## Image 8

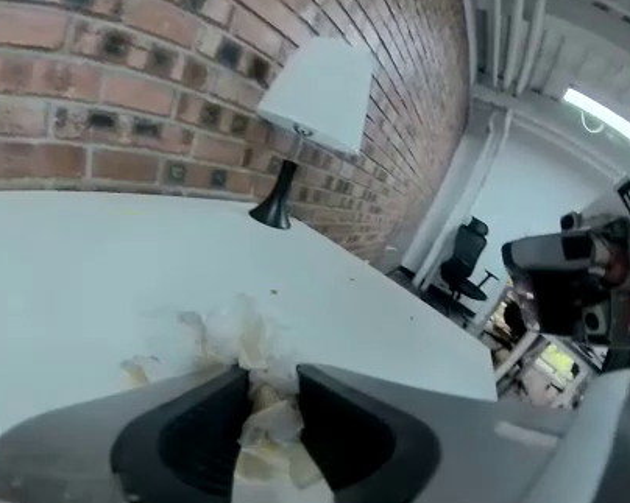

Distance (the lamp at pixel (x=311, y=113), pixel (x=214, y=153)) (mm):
213
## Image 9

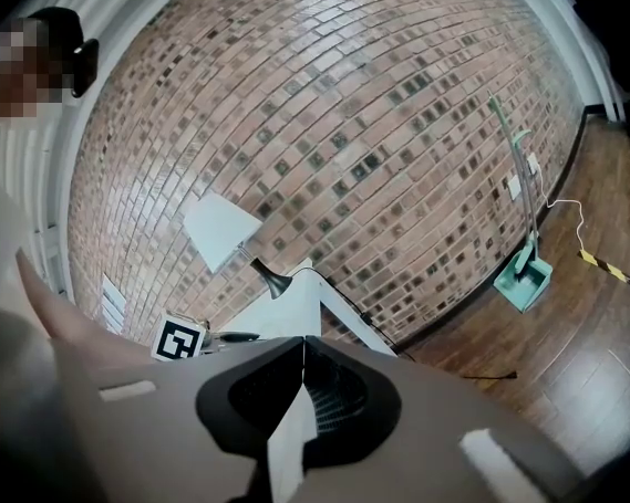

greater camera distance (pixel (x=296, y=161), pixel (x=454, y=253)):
pixel (x=454, y=253)
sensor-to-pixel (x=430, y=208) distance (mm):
539
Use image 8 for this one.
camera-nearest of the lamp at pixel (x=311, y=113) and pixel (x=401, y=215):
lamp at pixel (x=311, y=113)
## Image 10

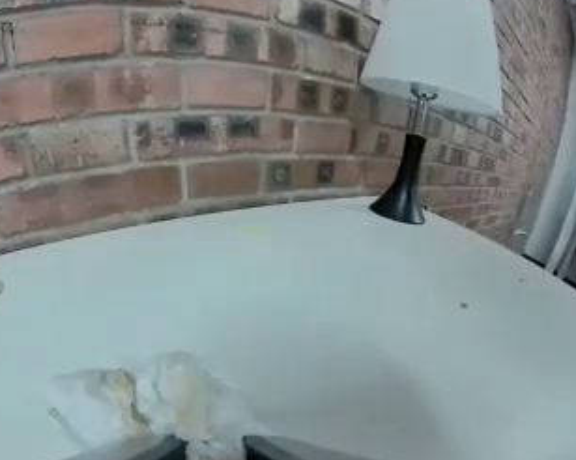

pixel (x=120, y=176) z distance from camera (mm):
300
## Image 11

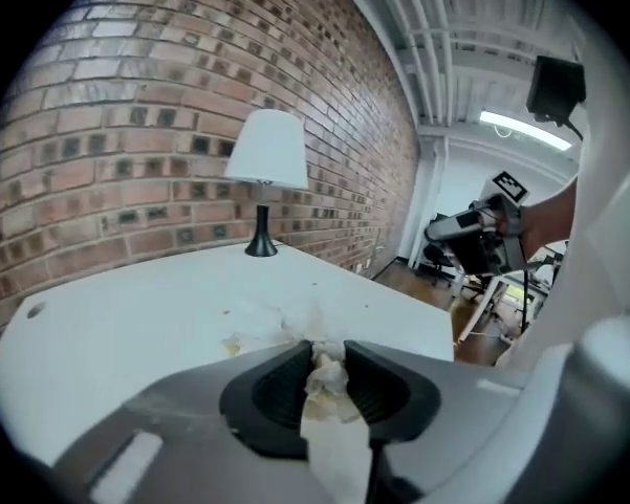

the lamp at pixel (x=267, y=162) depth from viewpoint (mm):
307
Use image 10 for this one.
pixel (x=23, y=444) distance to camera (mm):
69
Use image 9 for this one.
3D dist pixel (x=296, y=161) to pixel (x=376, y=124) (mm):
291
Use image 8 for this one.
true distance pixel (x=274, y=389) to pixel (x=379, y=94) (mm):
980
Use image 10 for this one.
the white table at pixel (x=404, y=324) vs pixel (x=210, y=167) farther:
pixel (x=210, y=167)
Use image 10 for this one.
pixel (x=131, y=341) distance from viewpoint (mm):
152
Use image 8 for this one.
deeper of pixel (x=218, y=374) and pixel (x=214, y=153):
pixel (x=214, y=153)
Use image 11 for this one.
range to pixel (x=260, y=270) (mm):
351
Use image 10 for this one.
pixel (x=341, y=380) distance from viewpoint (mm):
157
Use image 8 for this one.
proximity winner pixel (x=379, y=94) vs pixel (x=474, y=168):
pixel (x=379, y=94)
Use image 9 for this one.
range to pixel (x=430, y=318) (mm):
713
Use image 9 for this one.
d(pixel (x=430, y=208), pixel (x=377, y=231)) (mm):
227
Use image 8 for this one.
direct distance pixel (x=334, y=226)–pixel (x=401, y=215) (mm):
1143
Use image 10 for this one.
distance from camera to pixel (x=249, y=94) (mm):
378
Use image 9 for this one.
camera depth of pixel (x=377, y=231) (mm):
574
